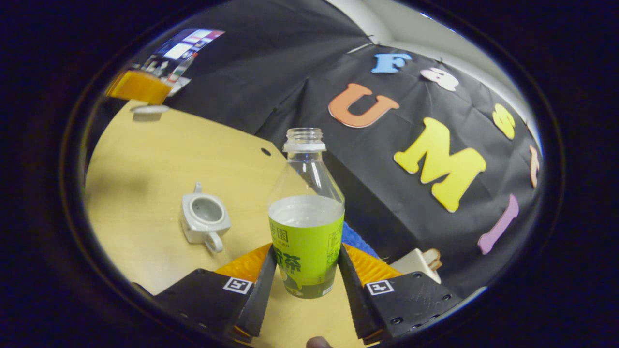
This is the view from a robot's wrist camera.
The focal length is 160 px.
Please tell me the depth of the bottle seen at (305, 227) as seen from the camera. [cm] 10.0 cm
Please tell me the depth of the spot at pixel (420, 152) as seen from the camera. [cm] 48.4 cm
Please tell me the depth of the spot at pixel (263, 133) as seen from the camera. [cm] 95.8 cm
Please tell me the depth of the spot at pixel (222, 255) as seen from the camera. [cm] 18.8 cm
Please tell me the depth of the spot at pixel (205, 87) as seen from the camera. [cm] 67.1 cm
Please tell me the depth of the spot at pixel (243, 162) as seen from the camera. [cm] 51.5 cm
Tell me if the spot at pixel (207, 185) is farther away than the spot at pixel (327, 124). no
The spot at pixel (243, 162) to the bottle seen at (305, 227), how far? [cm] 48.9 cm
